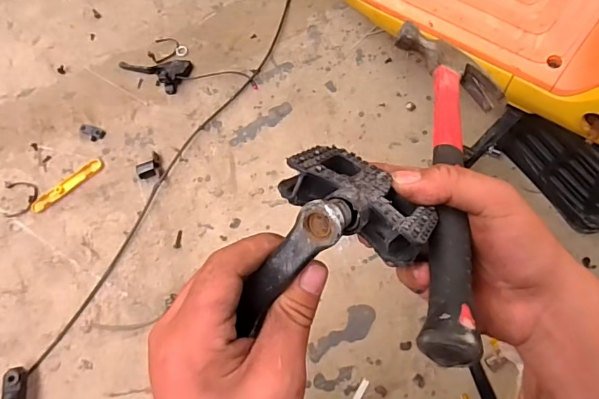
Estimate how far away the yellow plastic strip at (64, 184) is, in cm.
88.8
